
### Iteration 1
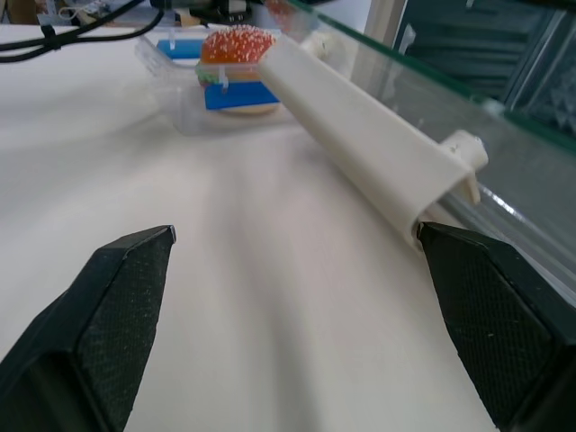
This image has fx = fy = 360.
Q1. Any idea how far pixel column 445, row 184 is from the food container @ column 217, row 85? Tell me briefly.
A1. My estimate is 23.6 centimetres.

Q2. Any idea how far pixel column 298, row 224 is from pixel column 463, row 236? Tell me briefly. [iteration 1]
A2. They're about 17.3 centimetres apart.

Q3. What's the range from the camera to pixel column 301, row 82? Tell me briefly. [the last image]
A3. About 19.4 centimetres.


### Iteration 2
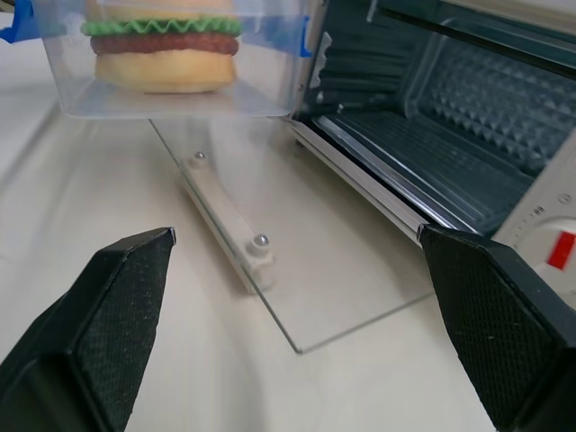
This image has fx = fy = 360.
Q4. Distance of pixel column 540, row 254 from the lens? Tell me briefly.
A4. Depth: 21.0 centimetres.

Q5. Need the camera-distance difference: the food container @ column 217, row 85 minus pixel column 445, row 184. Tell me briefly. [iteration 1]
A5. by 18.0 centimetres

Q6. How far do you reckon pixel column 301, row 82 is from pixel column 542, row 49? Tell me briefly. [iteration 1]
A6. Approximately 29.9 centimetres.

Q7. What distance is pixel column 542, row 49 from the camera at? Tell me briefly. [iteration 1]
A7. It's about 34.3 centimetres away.

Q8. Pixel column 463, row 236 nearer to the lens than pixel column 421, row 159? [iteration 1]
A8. Yep

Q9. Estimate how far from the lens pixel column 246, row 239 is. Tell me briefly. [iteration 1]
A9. It's 23.3 centimetres away.

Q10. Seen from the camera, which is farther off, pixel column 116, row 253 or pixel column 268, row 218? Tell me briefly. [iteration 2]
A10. It's pixel column 268, row 218.

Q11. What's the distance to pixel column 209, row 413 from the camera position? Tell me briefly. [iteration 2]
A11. Looks like 16.0 centimetres.

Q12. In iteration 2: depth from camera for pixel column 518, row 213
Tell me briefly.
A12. 22.5 centimetres.

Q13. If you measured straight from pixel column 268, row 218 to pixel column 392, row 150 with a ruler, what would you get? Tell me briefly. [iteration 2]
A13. It comes to 17.1 centimetres.

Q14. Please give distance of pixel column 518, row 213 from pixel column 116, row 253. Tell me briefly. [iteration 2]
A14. That's roughly 24.0 centimetres.

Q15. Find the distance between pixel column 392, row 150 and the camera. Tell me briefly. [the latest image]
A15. Depth: 37.6 centimetres.

